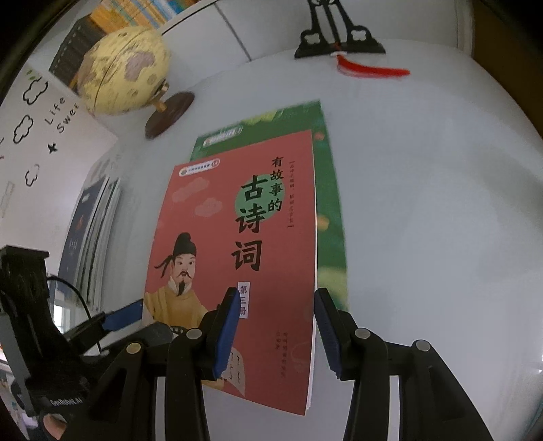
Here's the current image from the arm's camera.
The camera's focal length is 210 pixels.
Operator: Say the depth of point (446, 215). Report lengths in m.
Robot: 0.116
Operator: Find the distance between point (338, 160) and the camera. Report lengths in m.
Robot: 0.163
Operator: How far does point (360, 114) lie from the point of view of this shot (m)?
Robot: 0.172
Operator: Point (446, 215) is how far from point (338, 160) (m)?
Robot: 0.100
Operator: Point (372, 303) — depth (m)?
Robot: 0.120
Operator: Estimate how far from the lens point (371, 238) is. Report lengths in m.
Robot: 0.134
